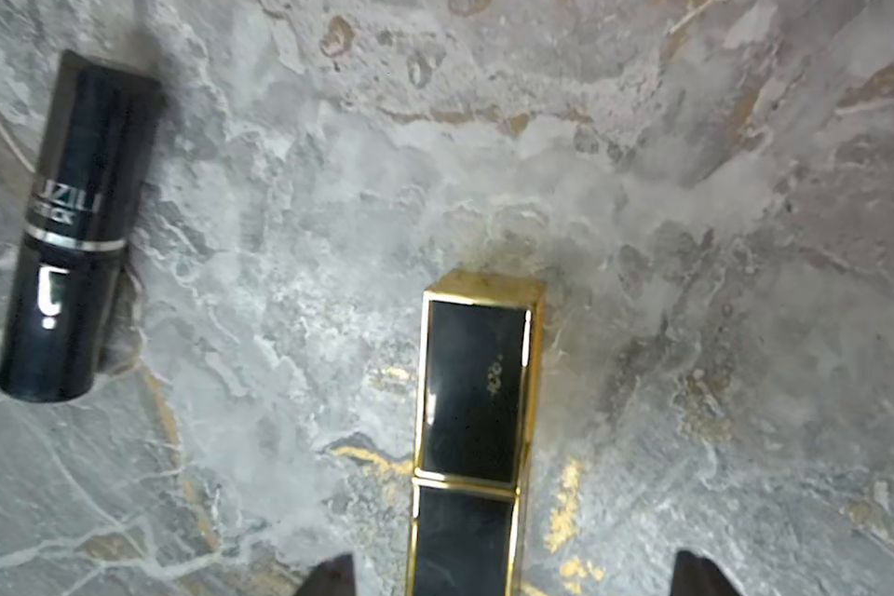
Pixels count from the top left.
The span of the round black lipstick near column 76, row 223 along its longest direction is 75 millimetres.
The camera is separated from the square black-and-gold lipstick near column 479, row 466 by 126 millimetres.
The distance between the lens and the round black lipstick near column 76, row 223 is 139 millimetres.
